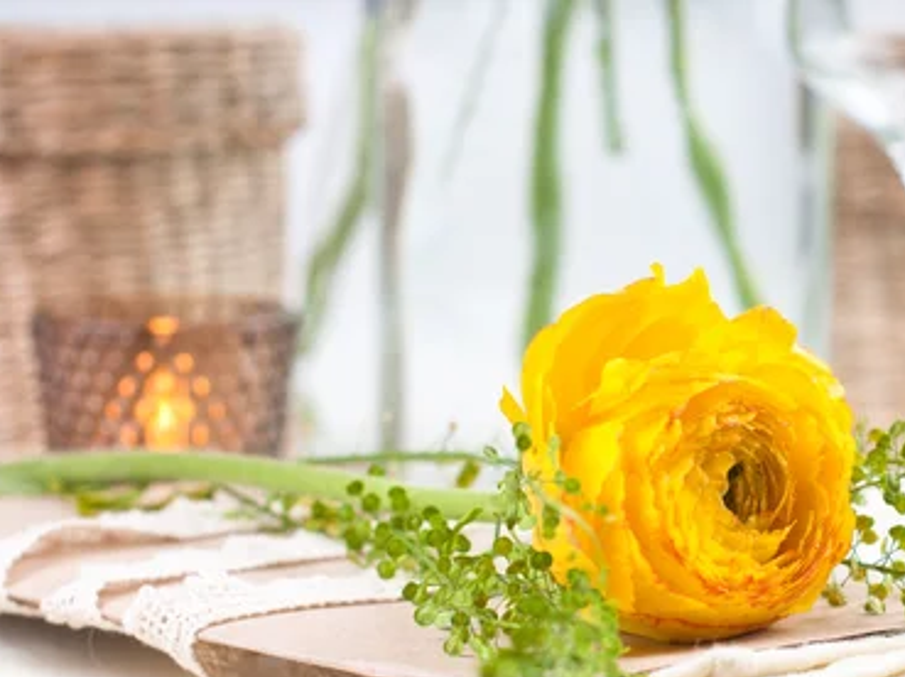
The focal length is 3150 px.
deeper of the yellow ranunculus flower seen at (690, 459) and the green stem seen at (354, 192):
green stem
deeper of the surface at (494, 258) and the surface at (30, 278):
surface at (30, 278)
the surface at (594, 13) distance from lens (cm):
78
